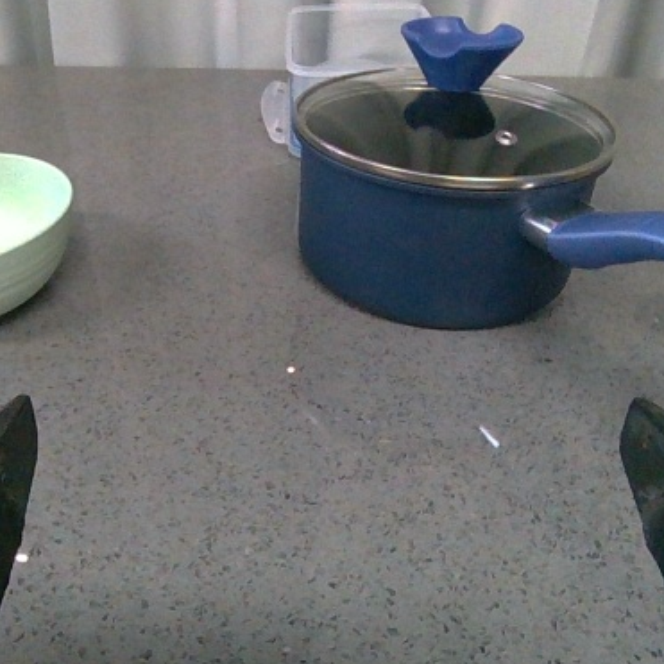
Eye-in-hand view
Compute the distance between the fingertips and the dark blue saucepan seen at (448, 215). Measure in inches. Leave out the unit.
9.8
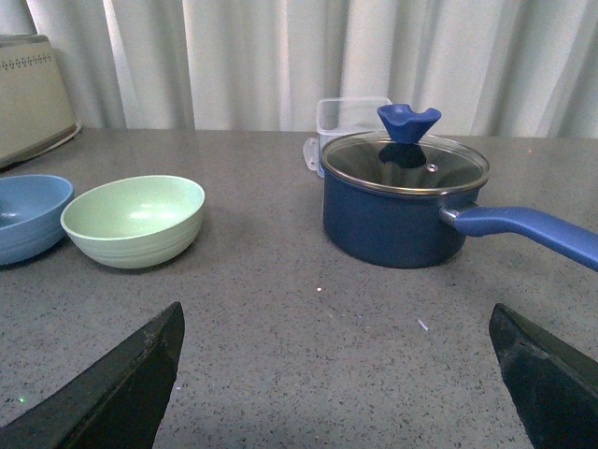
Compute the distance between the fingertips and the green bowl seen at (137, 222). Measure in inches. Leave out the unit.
14.9
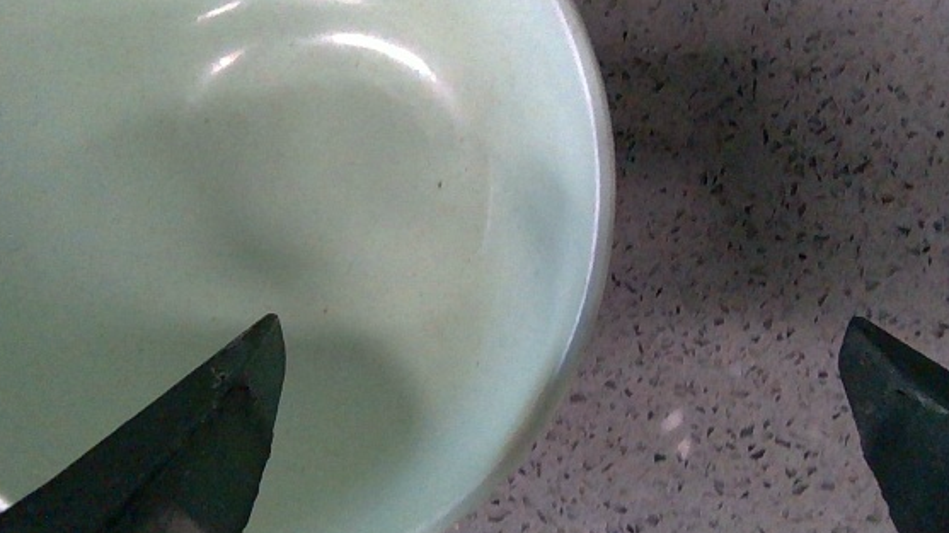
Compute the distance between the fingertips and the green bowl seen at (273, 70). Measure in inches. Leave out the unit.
3.9
